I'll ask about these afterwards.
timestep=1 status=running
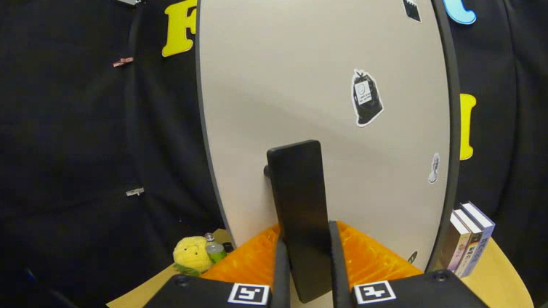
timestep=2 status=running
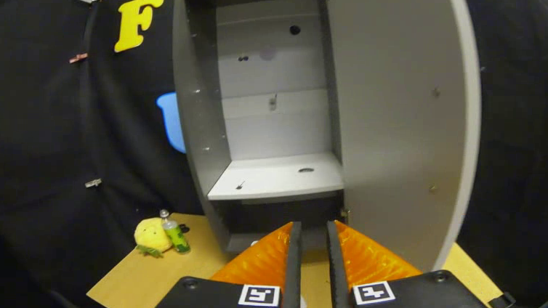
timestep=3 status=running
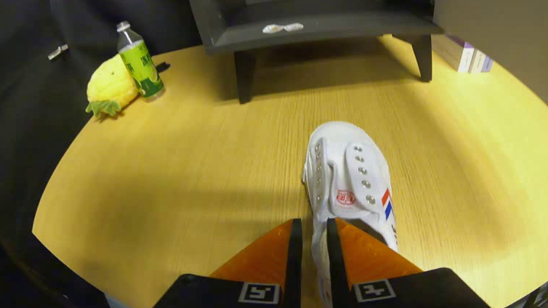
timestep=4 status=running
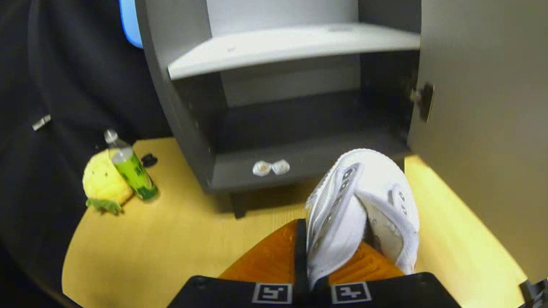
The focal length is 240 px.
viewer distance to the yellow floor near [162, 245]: 40 cm
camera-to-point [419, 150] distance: 32 cm
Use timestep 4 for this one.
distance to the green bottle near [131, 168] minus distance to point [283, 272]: 36 cm
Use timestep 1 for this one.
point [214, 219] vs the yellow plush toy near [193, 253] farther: point [214, 219]
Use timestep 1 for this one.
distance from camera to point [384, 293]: 6 cm
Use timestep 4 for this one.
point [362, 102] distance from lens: 50 cm
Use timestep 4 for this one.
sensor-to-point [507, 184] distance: 16 cm
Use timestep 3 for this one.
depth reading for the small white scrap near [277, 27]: 29 cm
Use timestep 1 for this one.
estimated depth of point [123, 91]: 94 cm
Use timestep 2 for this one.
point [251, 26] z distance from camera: 66 cm
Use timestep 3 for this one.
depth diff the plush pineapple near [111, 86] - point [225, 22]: 11 cm
